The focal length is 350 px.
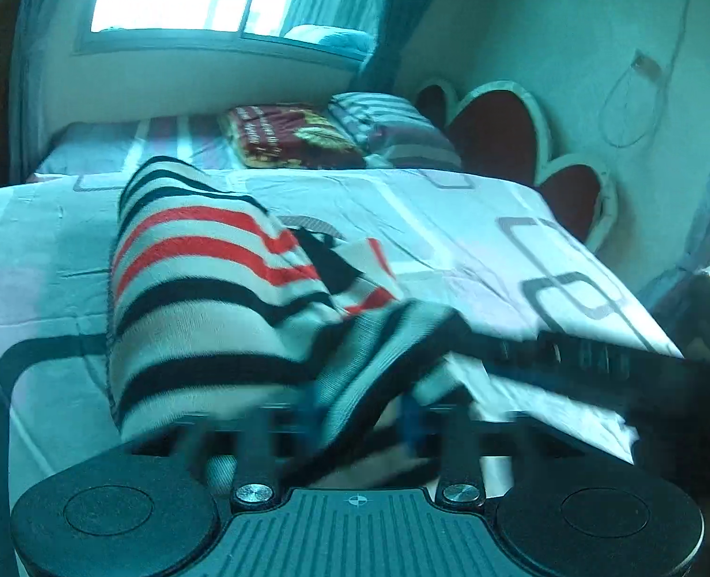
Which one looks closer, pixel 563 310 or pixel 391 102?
pixel 563 310

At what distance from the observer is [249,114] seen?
4.356ft

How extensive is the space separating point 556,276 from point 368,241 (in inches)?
13.91

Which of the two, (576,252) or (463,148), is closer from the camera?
(576,252)

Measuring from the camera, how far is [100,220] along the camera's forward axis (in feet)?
1.015

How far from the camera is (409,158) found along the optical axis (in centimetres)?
142.2

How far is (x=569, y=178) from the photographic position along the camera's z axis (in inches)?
50.25

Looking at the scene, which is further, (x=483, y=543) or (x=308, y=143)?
(x=308, y=143)

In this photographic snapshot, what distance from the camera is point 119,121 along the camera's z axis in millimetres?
1336

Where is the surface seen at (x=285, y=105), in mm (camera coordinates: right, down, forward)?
(-343, -907, 1547)

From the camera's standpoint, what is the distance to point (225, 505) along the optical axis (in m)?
0.057

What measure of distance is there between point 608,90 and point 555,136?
0.363m

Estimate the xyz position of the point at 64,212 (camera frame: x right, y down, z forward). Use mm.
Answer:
(-338, -94, 299)

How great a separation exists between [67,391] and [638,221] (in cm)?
162.6

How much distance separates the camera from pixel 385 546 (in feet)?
0.151

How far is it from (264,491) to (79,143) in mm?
1651

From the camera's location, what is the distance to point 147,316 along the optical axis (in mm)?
156

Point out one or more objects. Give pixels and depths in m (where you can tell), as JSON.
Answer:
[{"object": "red scalloped headboard", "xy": [500, 126], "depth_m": 1.538}, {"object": "window", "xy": [207, 8]}, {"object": "bed sheet", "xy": [452, 226], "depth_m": 0.526}, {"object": "red patterned blanket", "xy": [288, 136], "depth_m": 1.232}, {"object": "small knitted garment", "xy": [207, 282]}]
